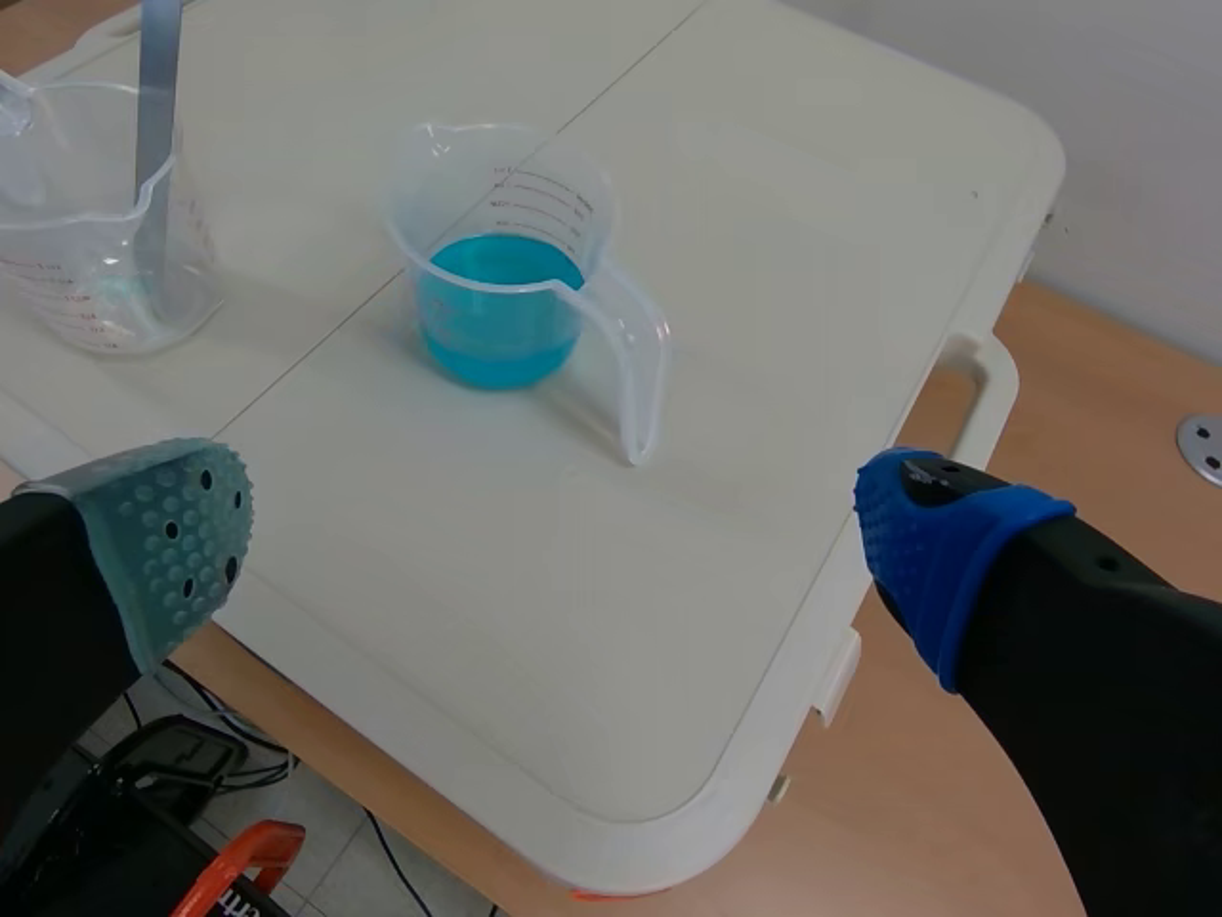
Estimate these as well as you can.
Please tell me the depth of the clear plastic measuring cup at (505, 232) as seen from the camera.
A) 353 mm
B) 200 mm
A
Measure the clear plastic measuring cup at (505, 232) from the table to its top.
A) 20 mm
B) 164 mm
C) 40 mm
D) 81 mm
D
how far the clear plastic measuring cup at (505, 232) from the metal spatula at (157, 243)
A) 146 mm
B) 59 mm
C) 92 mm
A
